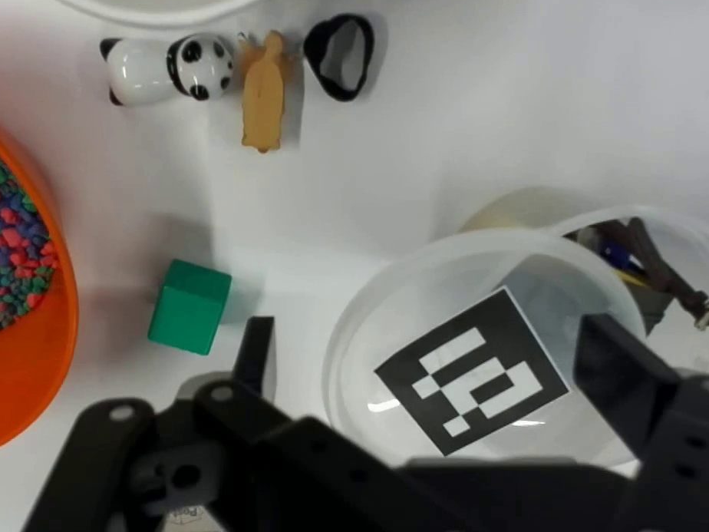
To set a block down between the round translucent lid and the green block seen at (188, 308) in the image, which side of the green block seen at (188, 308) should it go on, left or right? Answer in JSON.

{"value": "right"}

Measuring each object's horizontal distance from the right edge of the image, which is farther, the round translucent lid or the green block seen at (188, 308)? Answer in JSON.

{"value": "the green block"}

